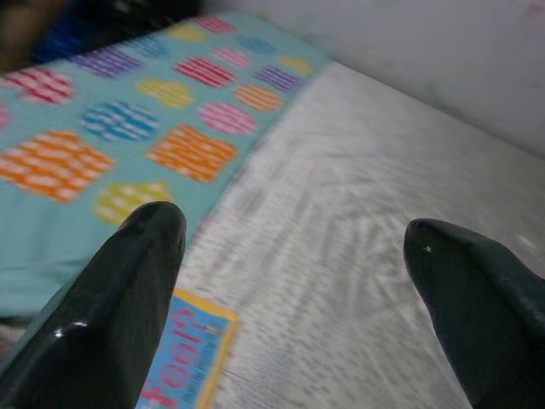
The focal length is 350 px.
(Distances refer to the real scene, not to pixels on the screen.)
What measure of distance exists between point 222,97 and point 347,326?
1.943 feet

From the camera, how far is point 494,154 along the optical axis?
45.27 inches

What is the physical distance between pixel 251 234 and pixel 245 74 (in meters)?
0.582

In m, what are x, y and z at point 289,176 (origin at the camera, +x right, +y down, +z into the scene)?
(0.027, -0.056, 0.682)

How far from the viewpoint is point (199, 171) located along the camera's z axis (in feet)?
1.988

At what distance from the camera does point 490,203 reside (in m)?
0.888

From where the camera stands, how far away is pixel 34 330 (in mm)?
57

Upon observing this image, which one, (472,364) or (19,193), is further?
(19,193)

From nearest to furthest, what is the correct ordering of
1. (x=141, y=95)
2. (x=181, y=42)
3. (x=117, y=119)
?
(x=117, y=119) < (x=141, y=95) < (x=181, y=42)

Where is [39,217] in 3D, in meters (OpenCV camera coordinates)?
(-0.305, 0.016, 0.445)

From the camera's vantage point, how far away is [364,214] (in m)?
0.673

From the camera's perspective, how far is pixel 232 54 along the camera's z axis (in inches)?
40.00

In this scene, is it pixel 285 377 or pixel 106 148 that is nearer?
pixel 285 377

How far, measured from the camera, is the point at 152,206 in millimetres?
93

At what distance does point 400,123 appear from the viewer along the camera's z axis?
1.070 meters

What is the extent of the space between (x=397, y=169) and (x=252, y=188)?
1.350ft

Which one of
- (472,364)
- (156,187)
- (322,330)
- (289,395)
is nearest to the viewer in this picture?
(472,364)

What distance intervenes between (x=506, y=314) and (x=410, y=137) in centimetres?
104.4

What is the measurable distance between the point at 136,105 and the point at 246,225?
14.06 inches

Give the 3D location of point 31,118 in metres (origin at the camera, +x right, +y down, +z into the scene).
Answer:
(-0.404, -0.143, 0.571)

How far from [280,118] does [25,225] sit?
1.900ft

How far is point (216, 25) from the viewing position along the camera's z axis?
1141 mm

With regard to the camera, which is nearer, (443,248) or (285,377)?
(443,248)
